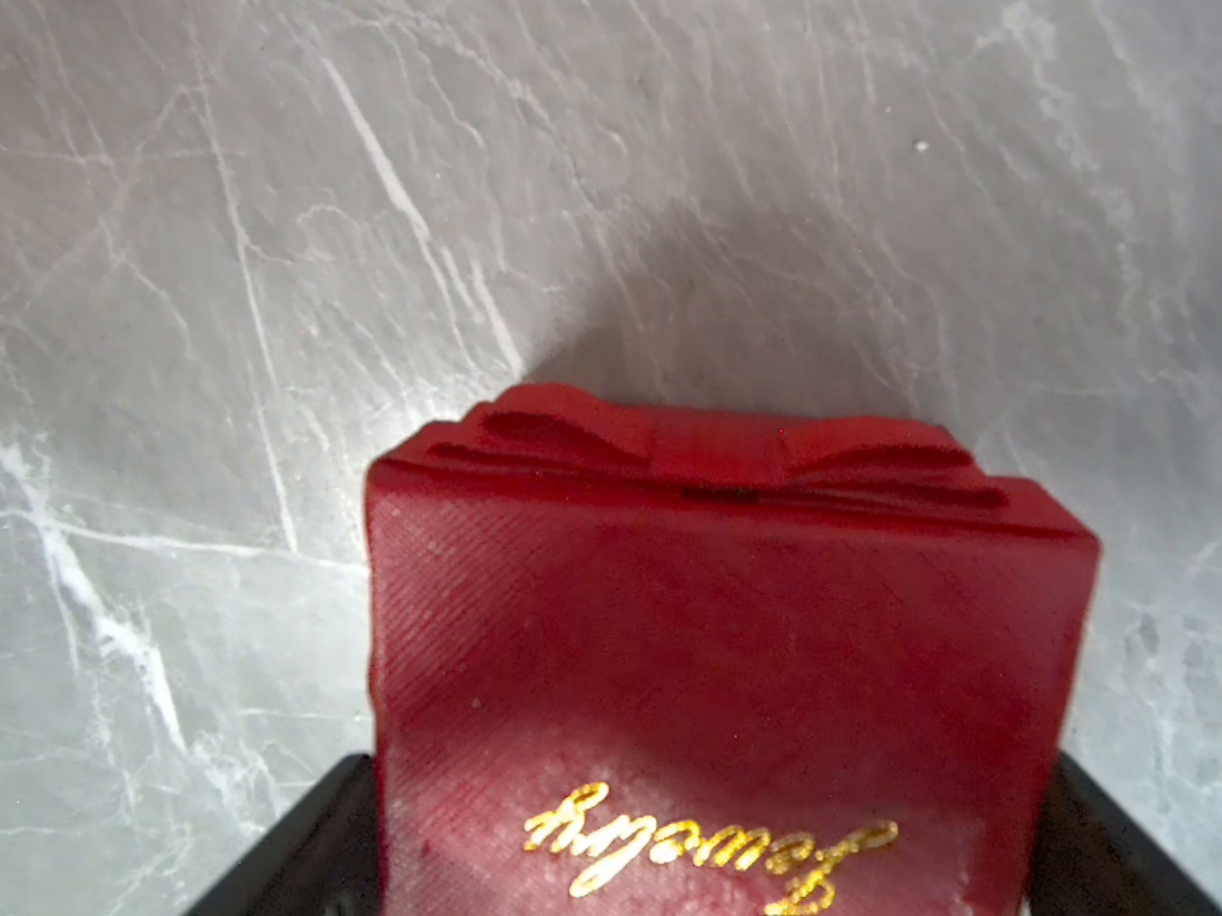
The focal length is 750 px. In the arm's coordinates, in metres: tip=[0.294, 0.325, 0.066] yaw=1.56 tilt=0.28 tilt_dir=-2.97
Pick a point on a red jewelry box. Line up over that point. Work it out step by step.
Red jewelry box: pixel (729, 635)
Going straight down, the gripper lands at: (707, 792)
Error right in the picture ≈ 0.003 m
Error up in the picture ≈ 0.025 m
Picture right, in the arm's axes = (cos(yaw), sin(yaw)) = (cos(1.56), sin(1.56)) = (0.011, 1.000)
Picture up, in the arm's axes = (-sin(yaw), cos(yaw)) = (-1.000, 0.011)
Move = error right × picture right + error up × picture up = 0.003 × (0.011, 1.000) + 0.025 × (-1.000, 0.011) = (-0.025, 0.003) m
New position = tip + move = (0.294, 0.325) + (-0.025, 0.003) = (0.269, 0.328) m
Length of the move = √((-0.025)² + 0.003²) = 0.025 m
Lined up before moving (within 0.02 m)? 0.025 ≥ 0.02, so no
